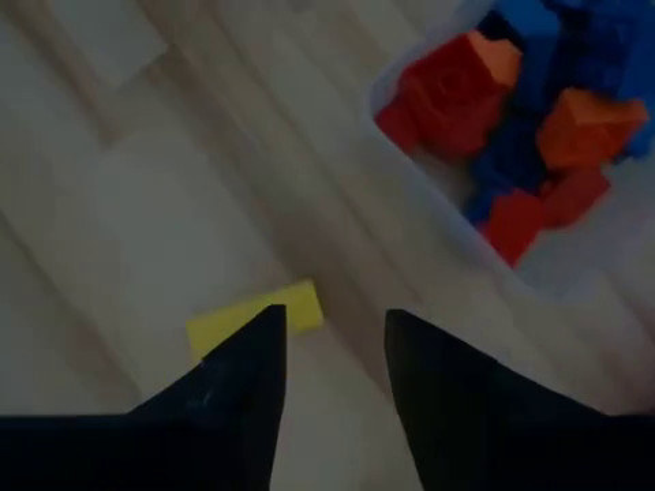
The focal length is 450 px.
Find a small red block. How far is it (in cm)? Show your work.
Position in the image: (393, 120)
Edge pixels: (386, 108), (418, 145)
Span in the image = √((418 − 386)² + (145 − 108)²) = 49 px
Real span ≈ 2.5 cm
Depth = focal length × real span ÷ span in the image = 450 × 2.5 ÷ 49 = 23.0 cm
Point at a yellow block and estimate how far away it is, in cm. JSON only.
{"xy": [214, 326], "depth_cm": 23.9}
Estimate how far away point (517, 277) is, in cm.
25.3
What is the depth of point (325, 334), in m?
0.25
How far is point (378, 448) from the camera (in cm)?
25.3
